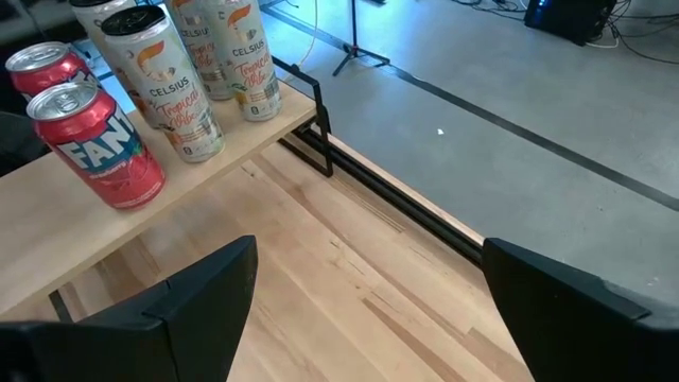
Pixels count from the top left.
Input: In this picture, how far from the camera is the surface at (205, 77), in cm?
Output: 45.0
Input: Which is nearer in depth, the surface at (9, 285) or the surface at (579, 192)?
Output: surface at (9, 285)
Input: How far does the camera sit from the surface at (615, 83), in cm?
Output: 204.0
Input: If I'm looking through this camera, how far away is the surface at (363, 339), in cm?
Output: 40.7
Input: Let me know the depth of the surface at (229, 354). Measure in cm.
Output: 8.5
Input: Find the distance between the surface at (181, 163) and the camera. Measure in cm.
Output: 40.3
